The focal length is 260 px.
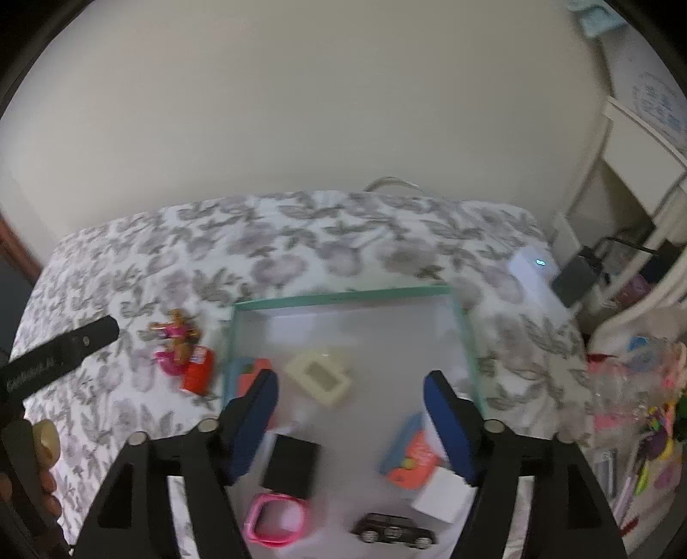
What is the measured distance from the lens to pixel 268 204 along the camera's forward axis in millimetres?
381

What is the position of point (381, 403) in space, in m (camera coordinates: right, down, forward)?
(0.031, 0.093, 0.229)

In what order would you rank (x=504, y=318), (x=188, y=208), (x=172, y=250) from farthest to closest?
1. (x=188, y=208)
2. (x=172, y=250)
3. (x=504, y=318)

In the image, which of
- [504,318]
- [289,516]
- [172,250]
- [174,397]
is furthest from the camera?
[172,250]

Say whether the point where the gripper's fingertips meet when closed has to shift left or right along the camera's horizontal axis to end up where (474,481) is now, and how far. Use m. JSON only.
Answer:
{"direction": "right", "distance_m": 0.036}

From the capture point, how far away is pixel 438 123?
1.012 ft

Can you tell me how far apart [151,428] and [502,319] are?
42.7cm

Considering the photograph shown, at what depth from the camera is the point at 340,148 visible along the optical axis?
1.182 feet

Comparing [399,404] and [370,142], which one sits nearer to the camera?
[399,404]

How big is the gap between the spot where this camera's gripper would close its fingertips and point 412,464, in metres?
0.120

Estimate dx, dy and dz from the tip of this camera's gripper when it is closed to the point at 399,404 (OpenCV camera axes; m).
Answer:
(0.047, 0.058, 0.099)

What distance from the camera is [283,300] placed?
10.28 inches

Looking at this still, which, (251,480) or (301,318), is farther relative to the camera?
(301,318)

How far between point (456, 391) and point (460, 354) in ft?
0.127

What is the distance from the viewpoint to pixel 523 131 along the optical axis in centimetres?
28.3

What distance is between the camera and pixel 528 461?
0.056 meters

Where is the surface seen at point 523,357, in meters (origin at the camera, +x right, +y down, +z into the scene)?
(0.198, 0.063, 0.246)

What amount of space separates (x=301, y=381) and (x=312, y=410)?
3.5cm

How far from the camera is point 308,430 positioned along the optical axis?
218 millimetres

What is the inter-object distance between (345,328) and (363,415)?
90mm

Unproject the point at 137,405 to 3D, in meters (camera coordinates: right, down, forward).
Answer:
(-0.255, 0.125, 0.224)

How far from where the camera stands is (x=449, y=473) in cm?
17.1

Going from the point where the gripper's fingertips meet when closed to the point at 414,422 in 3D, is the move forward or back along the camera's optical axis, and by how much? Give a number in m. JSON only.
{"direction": "forward", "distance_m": 0.074}

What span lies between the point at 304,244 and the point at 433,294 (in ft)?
0.571

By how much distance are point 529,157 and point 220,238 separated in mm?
519

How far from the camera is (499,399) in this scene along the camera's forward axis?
22.5cm

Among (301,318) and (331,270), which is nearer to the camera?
(301,318)
